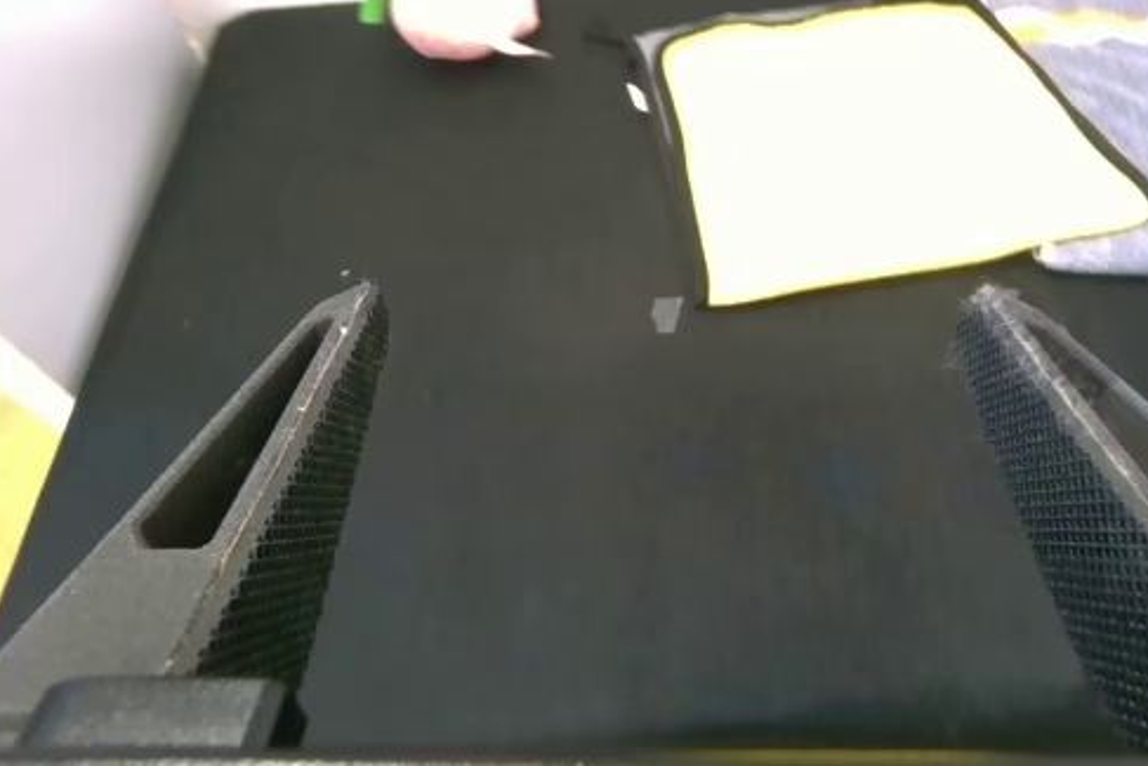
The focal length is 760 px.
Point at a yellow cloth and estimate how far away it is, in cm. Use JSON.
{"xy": [892, 161], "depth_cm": 51.7}
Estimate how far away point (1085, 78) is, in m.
0.560
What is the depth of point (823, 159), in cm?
52.3
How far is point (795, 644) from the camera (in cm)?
35.8
